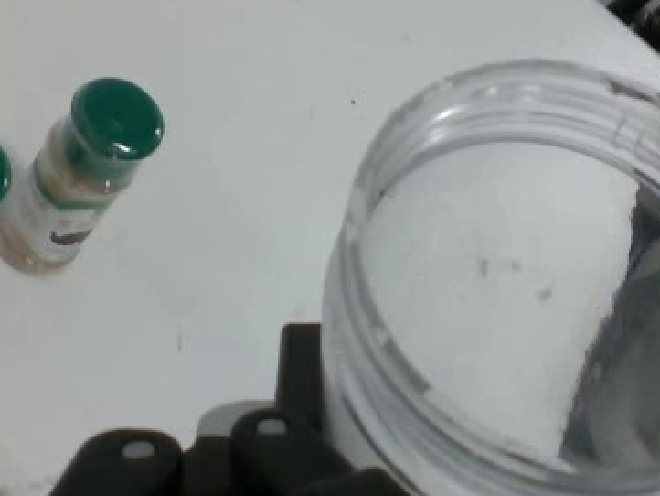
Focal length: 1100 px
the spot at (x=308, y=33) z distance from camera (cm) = 65
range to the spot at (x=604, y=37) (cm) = 81
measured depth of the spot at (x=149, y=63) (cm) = 58
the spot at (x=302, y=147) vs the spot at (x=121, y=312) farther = spot at (x=302, y=147)
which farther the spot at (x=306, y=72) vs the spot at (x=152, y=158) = spot at (x=306, y=72)
